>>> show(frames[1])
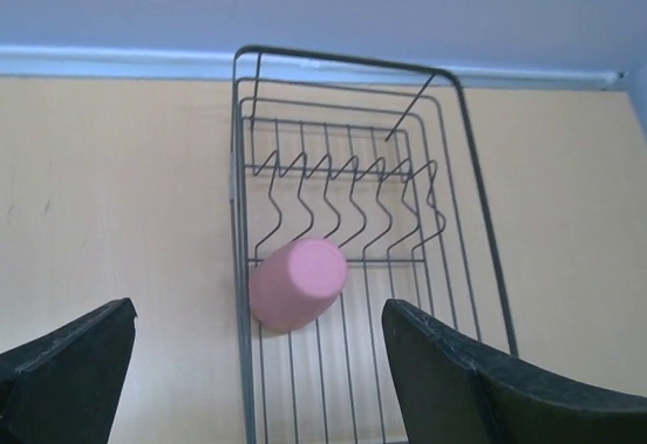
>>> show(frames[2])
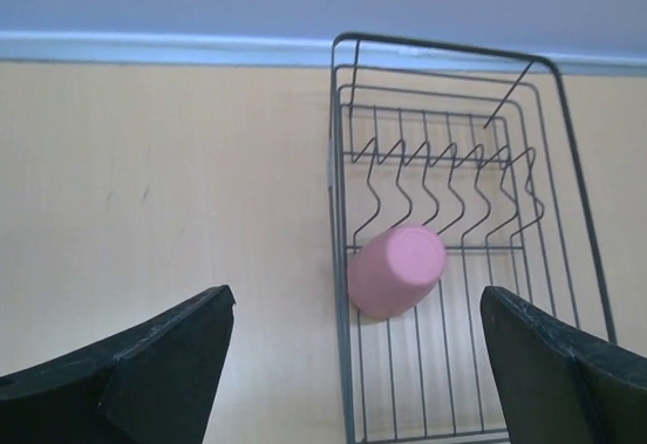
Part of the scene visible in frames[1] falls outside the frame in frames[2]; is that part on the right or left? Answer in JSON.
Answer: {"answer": "right"}
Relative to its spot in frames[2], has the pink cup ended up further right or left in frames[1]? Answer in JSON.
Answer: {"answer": "left"}
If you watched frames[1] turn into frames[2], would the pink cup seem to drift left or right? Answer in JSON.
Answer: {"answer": "right"}
